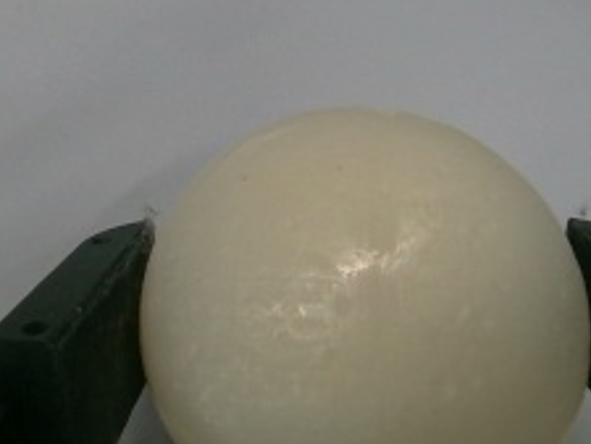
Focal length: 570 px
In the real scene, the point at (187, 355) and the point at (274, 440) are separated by 0.015 m, point to point.
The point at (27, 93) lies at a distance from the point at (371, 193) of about 0.093 m.
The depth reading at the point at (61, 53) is 0.134 m.
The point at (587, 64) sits 0.144 m from the camera.
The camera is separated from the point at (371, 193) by 0.074 m.
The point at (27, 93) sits 0.128 m from the camera.
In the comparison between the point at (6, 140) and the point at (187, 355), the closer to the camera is the point at (187, 355).
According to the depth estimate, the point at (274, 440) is 0.065 m from the camera.
